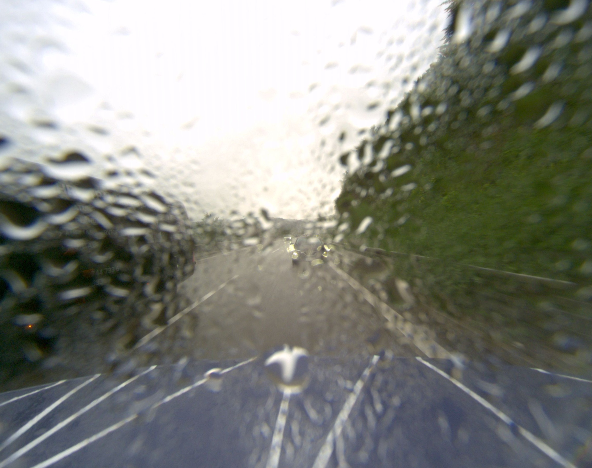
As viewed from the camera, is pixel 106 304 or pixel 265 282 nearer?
pixel 106 304

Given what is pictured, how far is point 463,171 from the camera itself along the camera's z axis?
1109 centimetres

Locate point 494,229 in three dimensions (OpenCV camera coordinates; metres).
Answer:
(3.82, -0.08, 4.56)

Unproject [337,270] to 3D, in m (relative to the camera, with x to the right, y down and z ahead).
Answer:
(1.86, 1.65, 10.62)

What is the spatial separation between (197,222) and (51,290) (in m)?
49.8

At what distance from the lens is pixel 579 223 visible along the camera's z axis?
340 centimetres

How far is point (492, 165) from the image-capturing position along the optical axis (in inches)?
466

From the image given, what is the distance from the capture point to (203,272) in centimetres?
1055

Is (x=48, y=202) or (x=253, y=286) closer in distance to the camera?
(x=48, y=202)

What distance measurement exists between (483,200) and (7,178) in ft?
37.1

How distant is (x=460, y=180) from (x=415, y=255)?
794 cm

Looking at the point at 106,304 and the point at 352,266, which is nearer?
the point at 106,304

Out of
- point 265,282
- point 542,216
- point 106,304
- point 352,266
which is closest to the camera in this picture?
point 106,304

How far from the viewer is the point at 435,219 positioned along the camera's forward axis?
36.6 ft

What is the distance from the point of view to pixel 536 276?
148 inches

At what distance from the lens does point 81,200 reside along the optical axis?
12.0 ft

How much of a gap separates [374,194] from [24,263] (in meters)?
38.7

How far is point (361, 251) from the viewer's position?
36.8ft

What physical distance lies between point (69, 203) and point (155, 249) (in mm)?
1967

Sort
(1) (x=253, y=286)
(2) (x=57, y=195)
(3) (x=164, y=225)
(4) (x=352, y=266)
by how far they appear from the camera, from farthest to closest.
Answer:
(4) (x=352, y=266), (1) (x=253, y=286), (3) (x=164, y=225), (2) (x=57, y=195)

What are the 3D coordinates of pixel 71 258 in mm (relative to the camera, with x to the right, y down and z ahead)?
(-3053, 332, 3248)

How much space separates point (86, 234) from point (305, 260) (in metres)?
10.2

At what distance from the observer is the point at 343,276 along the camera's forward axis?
903 cm
